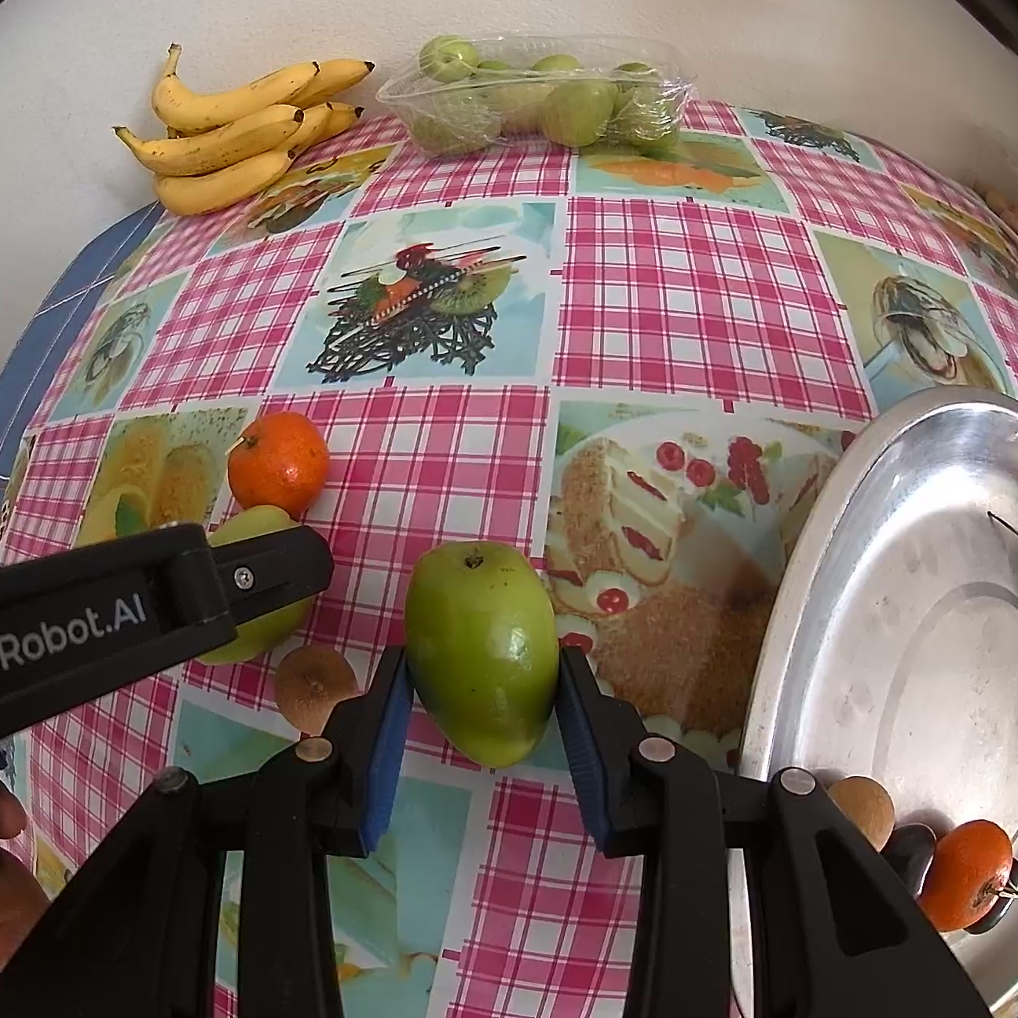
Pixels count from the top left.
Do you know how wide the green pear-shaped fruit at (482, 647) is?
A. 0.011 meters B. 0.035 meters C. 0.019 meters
B
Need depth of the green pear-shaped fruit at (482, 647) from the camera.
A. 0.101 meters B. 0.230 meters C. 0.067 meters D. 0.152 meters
A
